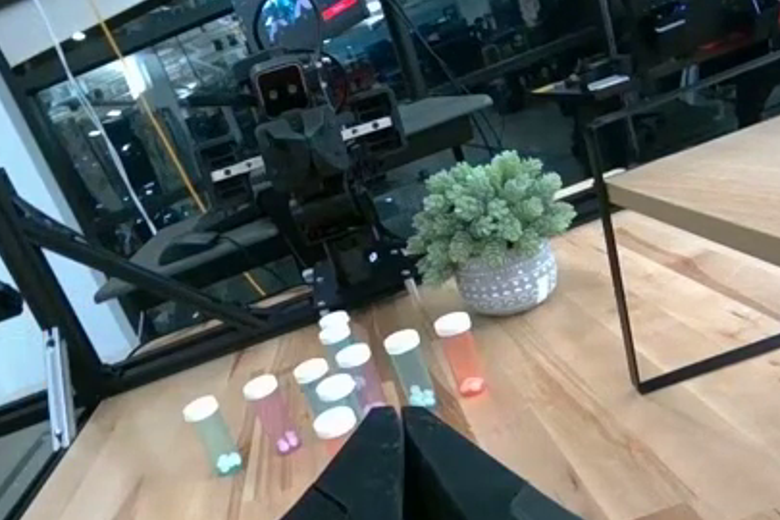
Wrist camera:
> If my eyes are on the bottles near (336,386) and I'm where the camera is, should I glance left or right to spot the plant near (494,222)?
right
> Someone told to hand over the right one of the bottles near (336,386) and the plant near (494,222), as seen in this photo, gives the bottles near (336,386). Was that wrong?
yes
